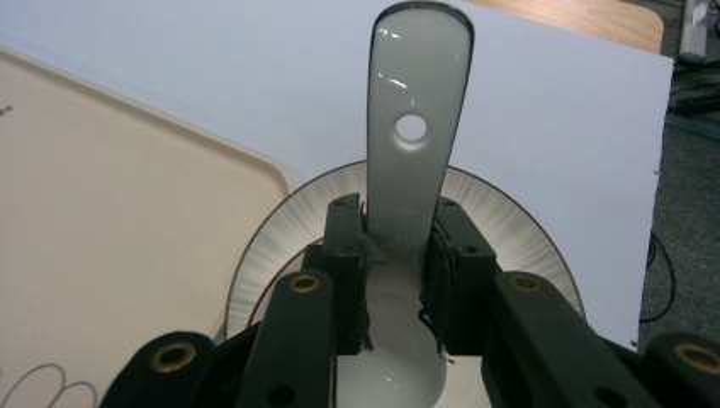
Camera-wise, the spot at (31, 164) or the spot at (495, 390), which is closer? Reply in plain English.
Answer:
That would be the spot at (495, 390).
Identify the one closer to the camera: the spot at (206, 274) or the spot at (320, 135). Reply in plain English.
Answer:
It looks like the spot at (206, 274) is nearer.
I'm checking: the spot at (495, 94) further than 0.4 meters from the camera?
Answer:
No
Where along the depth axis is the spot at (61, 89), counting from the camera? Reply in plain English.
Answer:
Depth: 0.290 meters.
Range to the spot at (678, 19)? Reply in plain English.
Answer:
I'd estimate 1.258 meters.
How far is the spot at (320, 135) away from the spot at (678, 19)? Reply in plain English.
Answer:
roughly 1.606 meters
